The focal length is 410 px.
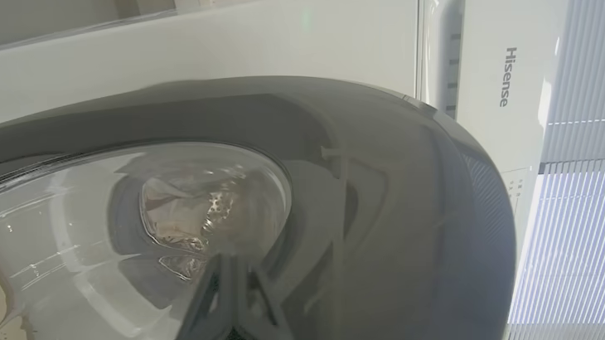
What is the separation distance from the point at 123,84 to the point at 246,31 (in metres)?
0.118

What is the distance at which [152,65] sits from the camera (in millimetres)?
332

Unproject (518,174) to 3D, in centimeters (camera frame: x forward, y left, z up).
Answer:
(40.0, -19.6, -0.5)

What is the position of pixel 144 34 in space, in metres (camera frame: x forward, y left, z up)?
(0.321, 0.128, 0.111)

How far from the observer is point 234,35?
1.065 feet

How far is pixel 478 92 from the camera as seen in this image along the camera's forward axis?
0.359 metres

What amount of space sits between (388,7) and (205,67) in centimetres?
15.0

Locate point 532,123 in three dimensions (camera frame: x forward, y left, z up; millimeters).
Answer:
(374, -194, 38)

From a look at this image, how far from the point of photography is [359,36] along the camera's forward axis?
0.329 meters

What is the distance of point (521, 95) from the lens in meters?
0.362

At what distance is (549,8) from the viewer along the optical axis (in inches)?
12.94

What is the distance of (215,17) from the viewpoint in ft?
1.041

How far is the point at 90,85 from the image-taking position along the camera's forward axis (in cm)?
34.0

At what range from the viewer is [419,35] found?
1.085 feet
